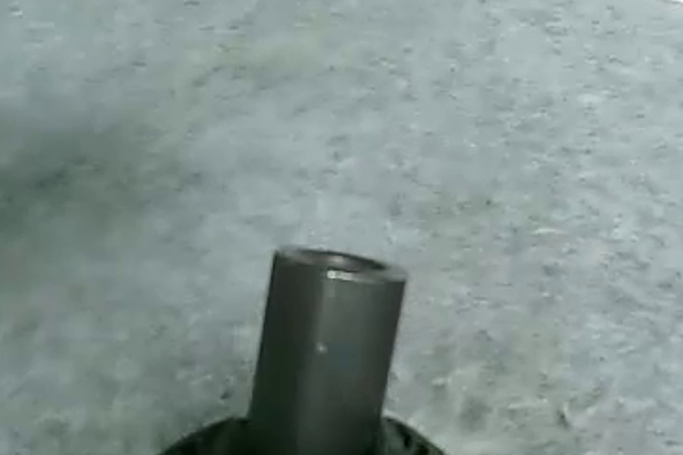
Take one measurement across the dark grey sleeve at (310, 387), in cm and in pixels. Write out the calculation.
Physical size ≈ 1.9 cm
Edge pixels: (254, 378), (383, 400)
Apparent size = √((383 - 254)² + (400 - 378)²) = 131 px
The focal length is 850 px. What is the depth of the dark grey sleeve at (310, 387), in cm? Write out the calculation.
Distance = focal length × physical size / apparent size = 850 × 1.9 / 131 = 12.3 cm
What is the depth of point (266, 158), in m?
0.324
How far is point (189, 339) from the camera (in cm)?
25.6
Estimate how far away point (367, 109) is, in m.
0.351
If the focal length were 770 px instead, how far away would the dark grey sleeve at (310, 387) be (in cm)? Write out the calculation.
Distance = focal length × physical size / apparent size = 770 × 1.9 / 131 = 11.2 cm
